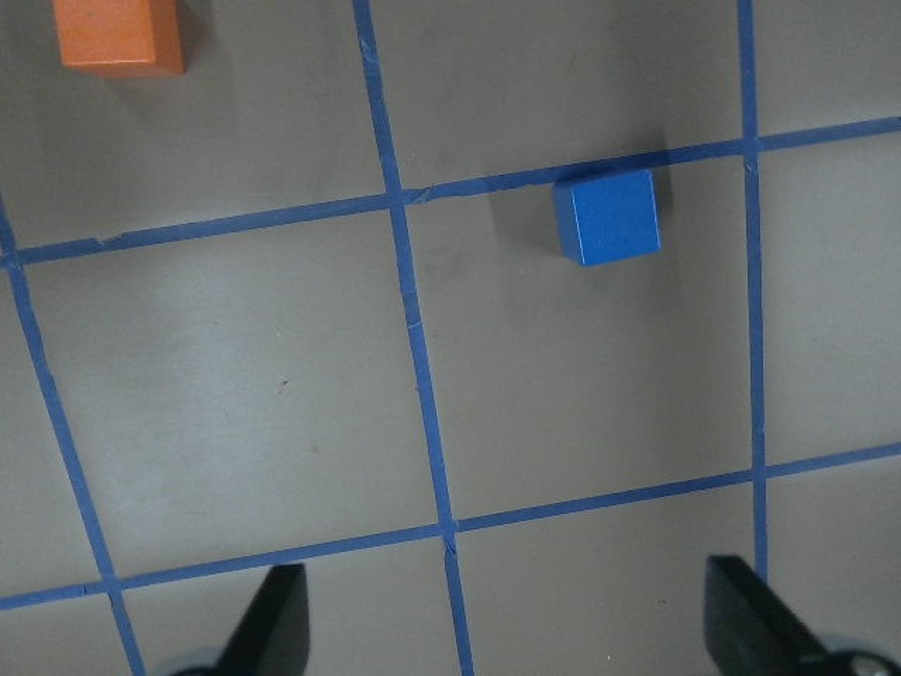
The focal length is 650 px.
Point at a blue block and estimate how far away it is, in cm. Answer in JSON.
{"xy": [608, 211], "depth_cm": 38.2}
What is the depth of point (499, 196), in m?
0.42
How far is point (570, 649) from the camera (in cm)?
51.0
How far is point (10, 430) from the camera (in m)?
0.43
